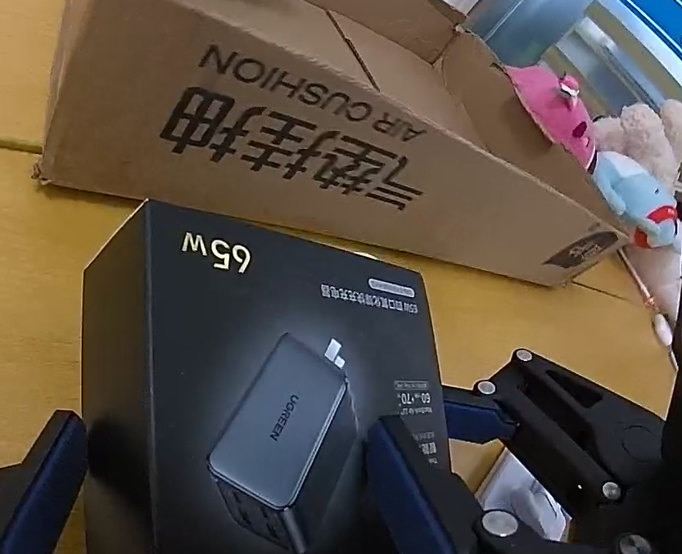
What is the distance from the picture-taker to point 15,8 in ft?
0.700

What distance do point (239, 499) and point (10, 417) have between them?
80mm

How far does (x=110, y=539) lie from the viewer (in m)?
0.090

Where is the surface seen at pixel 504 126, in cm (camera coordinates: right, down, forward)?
(18.3, -15.9, 51.1)

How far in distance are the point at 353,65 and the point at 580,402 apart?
0.346 metres

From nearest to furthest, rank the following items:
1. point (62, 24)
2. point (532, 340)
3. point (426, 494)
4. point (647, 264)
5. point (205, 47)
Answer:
point (426, 494), point (205, 47), point (62, 24), point (532, 340), point (647, 264)

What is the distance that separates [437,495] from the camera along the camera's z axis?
9.1 cm

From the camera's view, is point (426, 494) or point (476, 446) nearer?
point (426, 494)

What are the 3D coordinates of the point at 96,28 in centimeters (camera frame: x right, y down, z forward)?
(-6.4, -7.1, 11.6)

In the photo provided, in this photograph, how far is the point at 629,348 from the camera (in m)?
0.525

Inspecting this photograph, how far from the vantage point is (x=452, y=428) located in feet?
0.558

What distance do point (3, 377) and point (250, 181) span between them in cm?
11.9

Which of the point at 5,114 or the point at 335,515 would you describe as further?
the point at 5,114

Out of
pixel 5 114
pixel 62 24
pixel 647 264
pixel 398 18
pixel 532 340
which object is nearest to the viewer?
pixel 5 114

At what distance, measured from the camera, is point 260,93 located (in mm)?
157

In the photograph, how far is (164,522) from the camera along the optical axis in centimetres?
8.1

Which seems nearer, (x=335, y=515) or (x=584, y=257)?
(x=335, y=515)

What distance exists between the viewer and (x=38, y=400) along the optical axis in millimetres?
128

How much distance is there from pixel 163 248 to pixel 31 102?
14.8 cm

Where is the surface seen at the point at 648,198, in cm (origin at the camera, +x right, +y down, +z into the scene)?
(44.6, -10.9, 61.5)

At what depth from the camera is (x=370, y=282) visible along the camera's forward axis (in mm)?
149

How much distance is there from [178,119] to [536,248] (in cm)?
26.4

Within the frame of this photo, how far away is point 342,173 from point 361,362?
0.324ft
